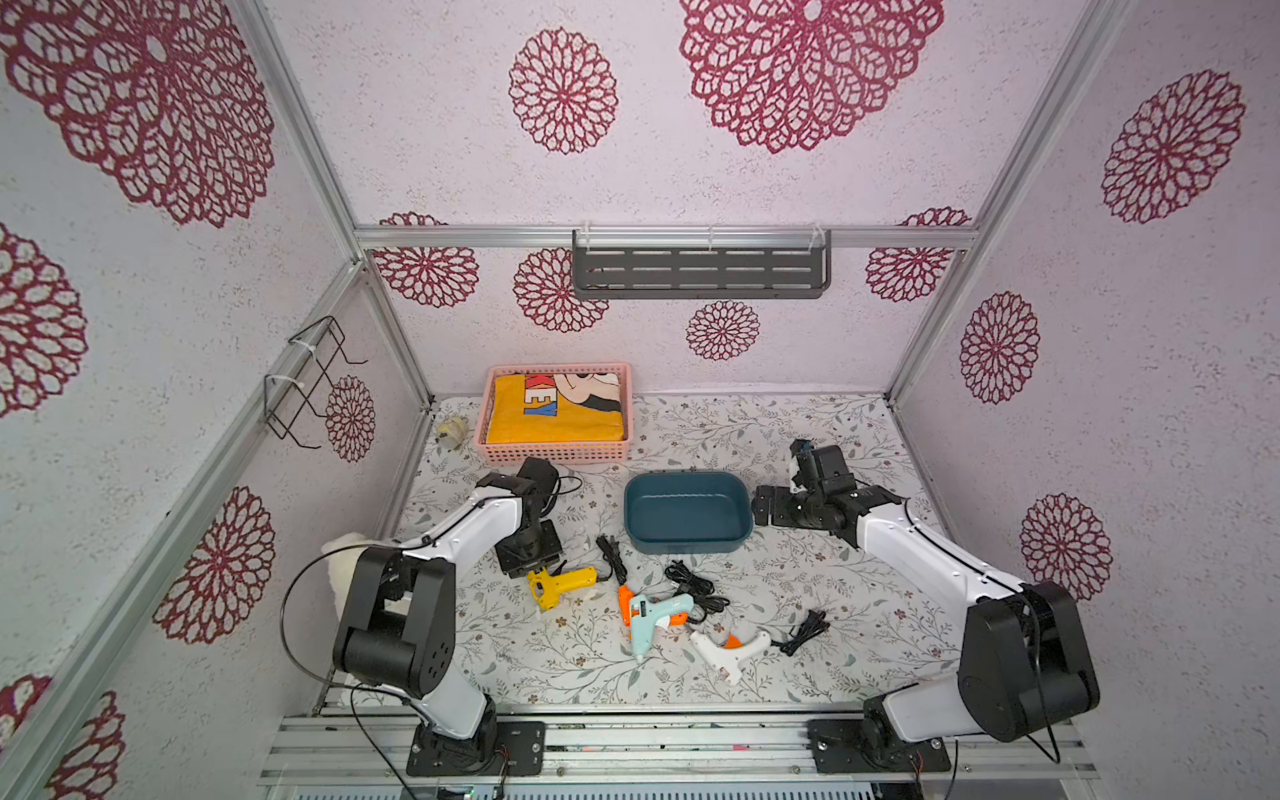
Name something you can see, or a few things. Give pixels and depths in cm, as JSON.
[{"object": "white gun black cable", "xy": [815, 623], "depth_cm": 86.8}, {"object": "blue gun black cable", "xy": [702, 592], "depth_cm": 89.1}, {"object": "white hot glue gun", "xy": [726, 660], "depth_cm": 82.7}, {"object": "pink plastic basket", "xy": [593, 452], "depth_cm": 107.5}, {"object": "teal plastic storage box", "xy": [663, 512], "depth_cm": 103.1}, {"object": "yellow folded cloth", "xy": [570, 407], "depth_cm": 113.2}]
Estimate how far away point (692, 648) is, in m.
0.85
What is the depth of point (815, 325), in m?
1.15
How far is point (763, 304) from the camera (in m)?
1.11
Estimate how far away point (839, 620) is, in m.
0.89
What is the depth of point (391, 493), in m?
1.12
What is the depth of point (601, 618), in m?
0.89
